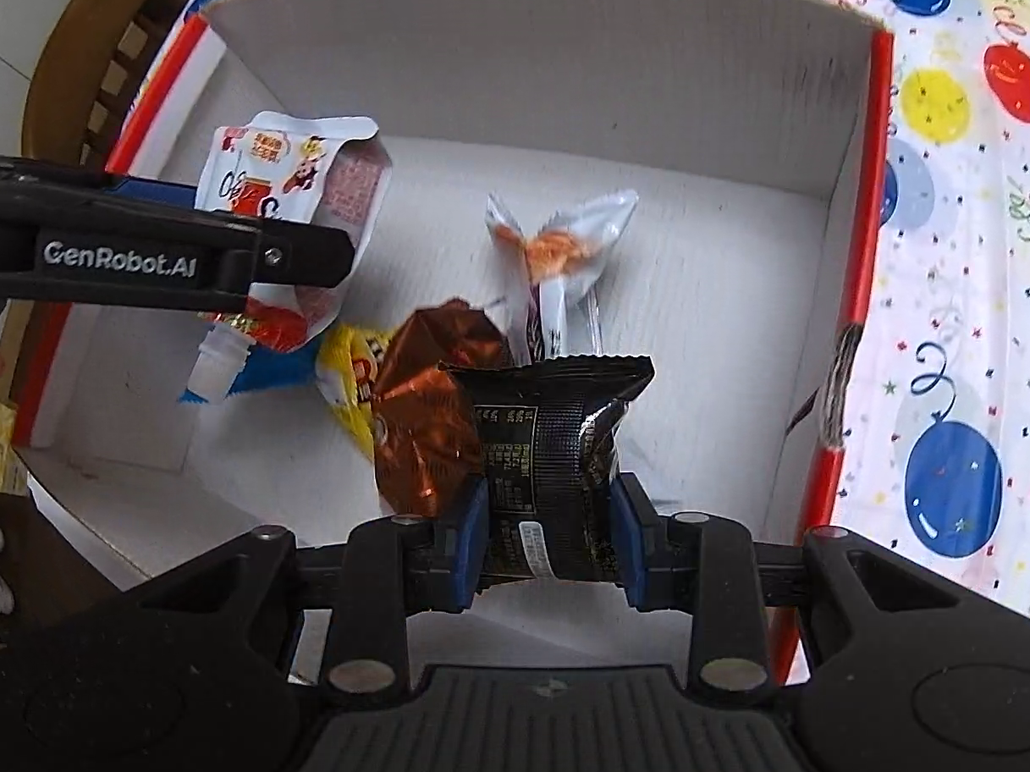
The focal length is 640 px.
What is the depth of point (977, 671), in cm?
4.9
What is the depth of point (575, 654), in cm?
22.1
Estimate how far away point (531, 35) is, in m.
0.21
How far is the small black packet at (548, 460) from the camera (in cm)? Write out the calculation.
Actual size ≈ 4.6 cm
Opposite edges: (547, 576), (550, 359)
Apparent size = sqrt((550 - 547)^2 + (576 - 359)^2) = 217 px
Depth = focal length * actual size / apparent size = 640 * 4.6 / 217 = 13.6 cm
